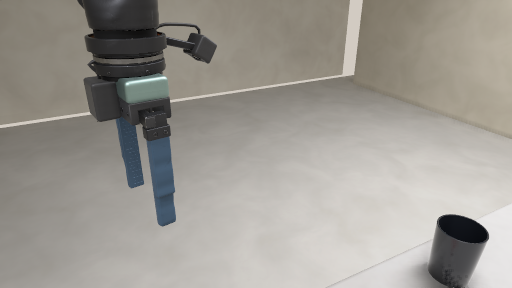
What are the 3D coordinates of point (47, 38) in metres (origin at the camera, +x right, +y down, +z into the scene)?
(-2.115, -1.070, 3.417)

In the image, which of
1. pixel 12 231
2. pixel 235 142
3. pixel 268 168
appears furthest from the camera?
pixel 235 142

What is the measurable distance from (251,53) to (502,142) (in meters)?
2.955

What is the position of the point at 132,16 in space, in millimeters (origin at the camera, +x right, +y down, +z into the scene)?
(-102, -105, 277)

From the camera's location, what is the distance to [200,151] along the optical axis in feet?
9.600

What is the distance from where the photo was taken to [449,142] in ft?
9.993

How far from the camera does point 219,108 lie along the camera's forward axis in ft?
12.895

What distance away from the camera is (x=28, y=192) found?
2370 mm

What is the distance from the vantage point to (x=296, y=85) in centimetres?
478.4

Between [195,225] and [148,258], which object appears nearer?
[148,258]

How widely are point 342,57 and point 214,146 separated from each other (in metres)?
3.084

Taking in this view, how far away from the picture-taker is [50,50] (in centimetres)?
346.8

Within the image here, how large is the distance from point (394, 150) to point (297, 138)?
0.851 m

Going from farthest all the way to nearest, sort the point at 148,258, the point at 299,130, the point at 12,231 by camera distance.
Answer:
the point at 299,130
the point at 12,231
the point at 148,258

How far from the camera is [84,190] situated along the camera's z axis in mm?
2386

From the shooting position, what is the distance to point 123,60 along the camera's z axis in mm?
288

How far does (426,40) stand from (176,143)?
113.18 inches

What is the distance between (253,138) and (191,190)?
3.197ft

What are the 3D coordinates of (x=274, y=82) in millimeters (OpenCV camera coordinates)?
(265, -880, 4820)

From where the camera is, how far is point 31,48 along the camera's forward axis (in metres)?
3.390

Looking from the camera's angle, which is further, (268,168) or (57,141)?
(57,141)

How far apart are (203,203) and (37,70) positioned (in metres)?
2.560
